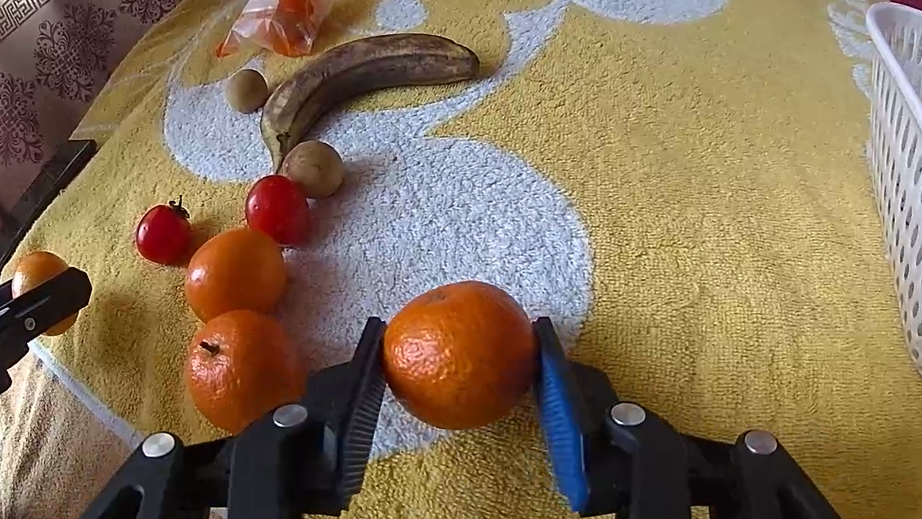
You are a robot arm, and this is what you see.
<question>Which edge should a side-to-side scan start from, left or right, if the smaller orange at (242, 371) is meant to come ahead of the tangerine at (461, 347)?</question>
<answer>Left.</answer>
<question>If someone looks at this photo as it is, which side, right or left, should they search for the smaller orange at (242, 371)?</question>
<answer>Left.</answer>
